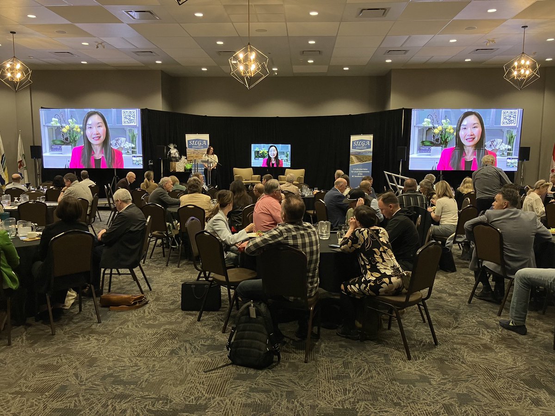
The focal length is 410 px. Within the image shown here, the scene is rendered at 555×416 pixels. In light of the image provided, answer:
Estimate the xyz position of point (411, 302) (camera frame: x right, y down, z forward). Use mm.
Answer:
(1099, 776, 3404)

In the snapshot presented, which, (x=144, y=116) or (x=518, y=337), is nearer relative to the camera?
(x=518, y=337)

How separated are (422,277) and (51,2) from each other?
25.3 ft

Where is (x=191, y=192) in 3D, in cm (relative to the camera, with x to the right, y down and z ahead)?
(-134, -25, 643)

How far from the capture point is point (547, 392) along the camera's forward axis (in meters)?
2.93

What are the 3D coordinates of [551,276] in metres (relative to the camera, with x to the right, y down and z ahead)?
(2.44, 0.61, 3.69)

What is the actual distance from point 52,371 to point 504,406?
3264mm

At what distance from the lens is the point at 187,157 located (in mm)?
14078

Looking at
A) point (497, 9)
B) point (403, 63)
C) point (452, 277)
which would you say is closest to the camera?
point (452, 277)

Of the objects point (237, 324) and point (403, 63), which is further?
point (403, 63)

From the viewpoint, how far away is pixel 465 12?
7680 millimetres

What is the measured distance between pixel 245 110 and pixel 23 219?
9787 millimetres

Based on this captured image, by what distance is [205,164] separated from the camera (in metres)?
13.9

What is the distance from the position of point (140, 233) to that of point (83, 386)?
1.94 metres

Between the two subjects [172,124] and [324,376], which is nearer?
[324,376]

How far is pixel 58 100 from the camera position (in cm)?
1384

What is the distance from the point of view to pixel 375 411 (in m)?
2.71

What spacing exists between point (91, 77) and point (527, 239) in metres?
13.8

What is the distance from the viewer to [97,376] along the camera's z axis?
312 centimetres

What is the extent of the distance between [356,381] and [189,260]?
4.09 m

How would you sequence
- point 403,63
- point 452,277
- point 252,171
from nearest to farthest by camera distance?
point 452,277
point 403,63
point 252,171

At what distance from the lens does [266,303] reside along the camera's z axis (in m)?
3.53

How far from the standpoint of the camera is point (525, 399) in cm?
285
